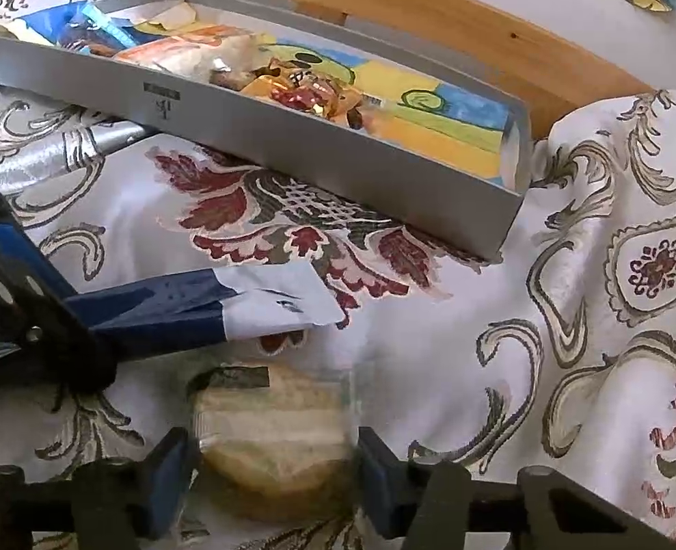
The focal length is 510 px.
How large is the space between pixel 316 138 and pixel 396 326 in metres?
0.10

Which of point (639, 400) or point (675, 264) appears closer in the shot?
point (639, 400)

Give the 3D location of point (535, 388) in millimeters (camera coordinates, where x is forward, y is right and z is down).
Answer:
(178, 75, 40)

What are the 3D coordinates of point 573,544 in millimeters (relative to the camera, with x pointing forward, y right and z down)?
(60, 35, 37)

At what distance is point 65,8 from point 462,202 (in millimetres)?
335

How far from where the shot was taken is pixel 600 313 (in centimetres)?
21.2

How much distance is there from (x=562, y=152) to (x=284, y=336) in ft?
0.78

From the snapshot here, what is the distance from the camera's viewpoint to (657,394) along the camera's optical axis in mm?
148

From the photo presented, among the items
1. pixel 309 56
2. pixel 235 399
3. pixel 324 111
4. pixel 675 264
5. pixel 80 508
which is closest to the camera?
pixel 80 508

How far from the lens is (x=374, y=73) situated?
1.395 feet

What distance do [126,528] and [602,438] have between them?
0.467 ft

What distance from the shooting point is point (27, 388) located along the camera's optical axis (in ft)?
0.49

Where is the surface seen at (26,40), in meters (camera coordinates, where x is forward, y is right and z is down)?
(0.265, -0.198, -0.162)

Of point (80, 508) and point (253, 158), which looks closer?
point (80, 508)

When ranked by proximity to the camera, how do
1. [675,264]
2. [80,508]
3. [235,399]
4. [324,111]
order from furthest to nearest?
1. [324,111]
2. [675,264]
3. [235,399]
4. [80,508]

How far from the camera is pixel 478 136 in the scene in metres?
0.38

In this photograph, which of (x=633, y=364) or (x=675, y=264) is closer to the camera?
(x=633, y=364)

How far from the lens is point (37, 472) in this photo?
0.13m

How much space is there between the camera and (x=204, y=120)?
0.800ft

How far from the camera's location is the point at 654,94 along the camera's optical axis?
315 mm

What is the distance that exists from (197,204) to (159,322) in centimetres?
8.3

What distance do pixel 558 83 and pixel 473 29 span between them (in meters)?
0.09

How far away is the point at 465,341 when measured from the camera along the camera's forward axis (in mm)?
184
